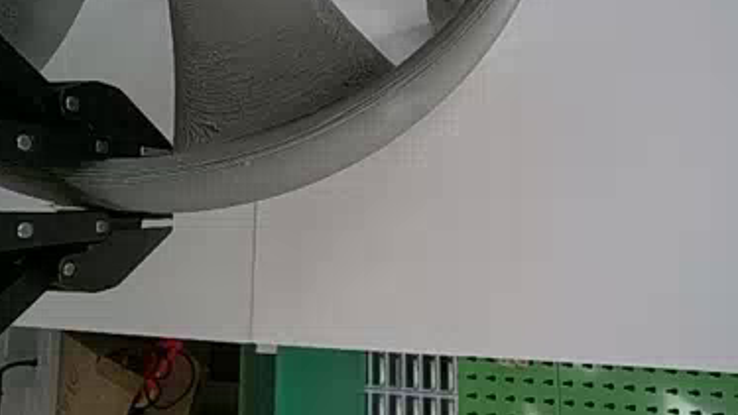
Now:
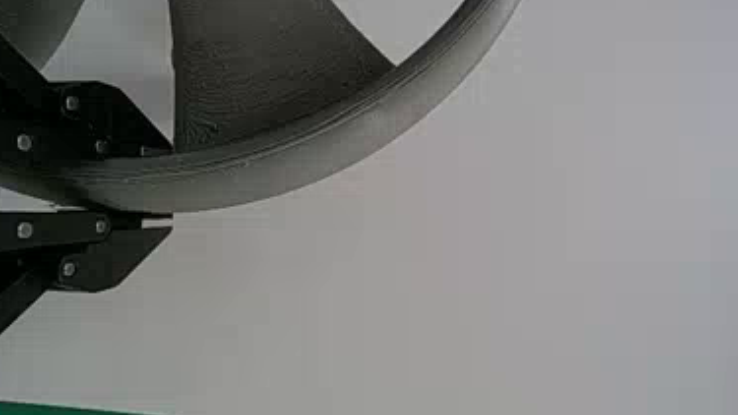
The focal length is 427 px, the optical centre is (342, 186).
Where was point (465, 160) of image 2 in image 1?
[731, 66]
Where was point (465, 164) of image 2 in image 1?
[731, 70]
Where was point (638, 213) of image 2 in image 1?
out of view
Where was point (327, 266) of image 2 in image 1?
[588, 194]
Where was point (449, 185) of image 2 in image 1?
[715, 95]
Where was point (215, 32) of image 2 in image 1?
moved
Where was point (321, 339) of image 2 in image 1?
[594, 268]
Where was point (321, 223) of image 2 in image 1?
[575, 152]
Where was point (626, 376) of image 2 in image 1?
out of view
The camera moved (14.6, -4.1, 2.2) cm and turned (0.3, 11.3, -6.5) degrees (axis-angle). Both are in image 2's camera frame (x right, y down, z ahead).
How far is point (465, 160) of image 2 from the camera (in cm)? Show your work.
Same point in image 1: (731, 66)
Lens distortion: small
Without the rotation = (731, 66) rotated by (-0.3, -11.3, 6.5) degrees = (608, 119)
Parallax in x = 608 - 465 = 143 px
Pixels from centre = 608 - 342 = 266 px
Depth = (focal length * move right - pixels from centre * move ahead) / parallax = (427 * 14.6 - 266 * 2.2) / 143 = (6234.2 - 585.2) / 143 = 5649 / 143 = 39.5 cm
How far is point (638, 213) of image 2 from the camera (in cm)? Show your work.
Same point in image 1: out of view, so can't triangulate
Estimated depth ≈ 38.3 cm
